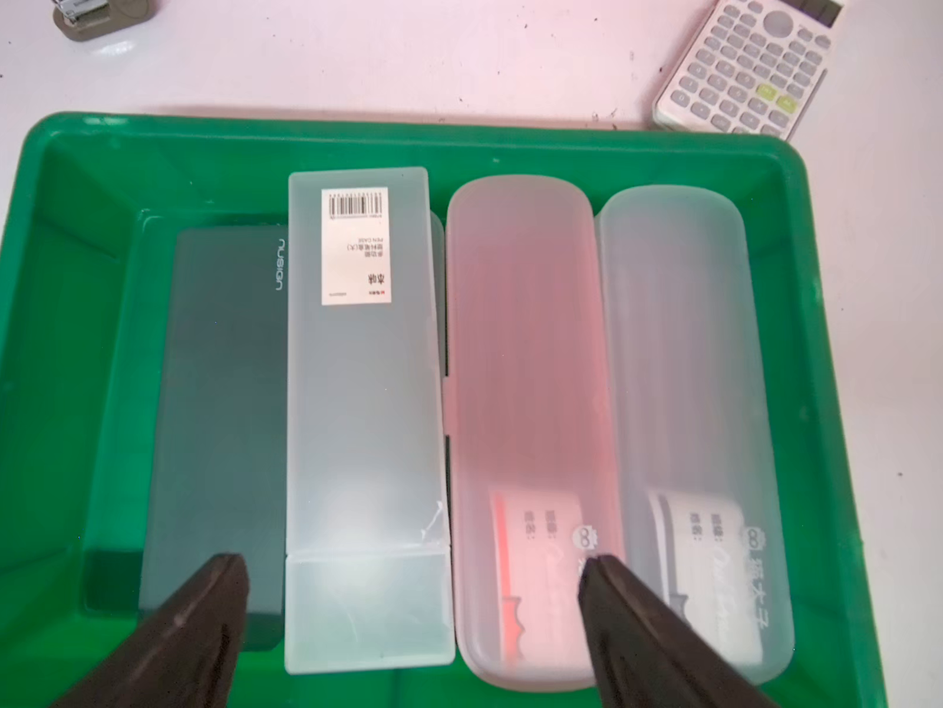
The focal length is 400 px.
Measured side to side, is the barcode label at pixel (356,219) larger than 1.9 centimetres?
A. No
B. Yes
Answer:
B
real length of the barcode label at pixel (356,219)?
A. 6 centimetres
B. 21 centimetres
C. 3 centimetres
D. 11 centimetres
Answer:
A
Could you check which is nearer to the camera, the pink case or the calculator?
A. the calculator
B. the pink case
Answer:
B
